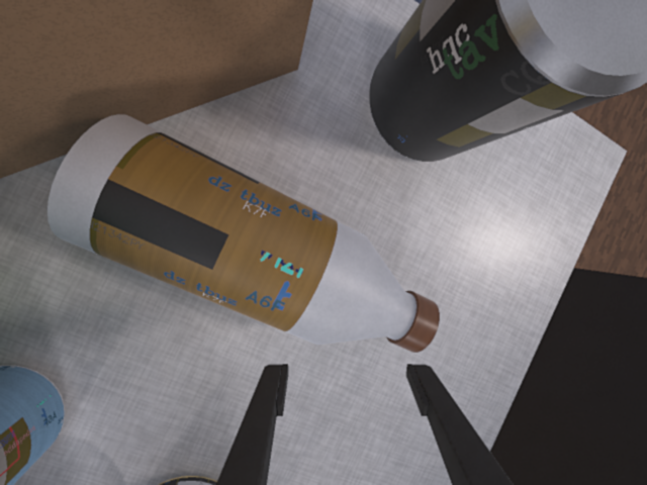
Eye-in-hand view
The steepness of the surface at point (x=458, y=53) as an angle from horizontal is 90°.
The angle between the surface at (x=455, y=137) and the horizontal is 90°.
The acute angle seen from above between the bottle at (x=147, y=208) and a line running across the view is 26°.
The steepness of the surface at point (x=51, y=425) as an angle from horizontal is 90°.
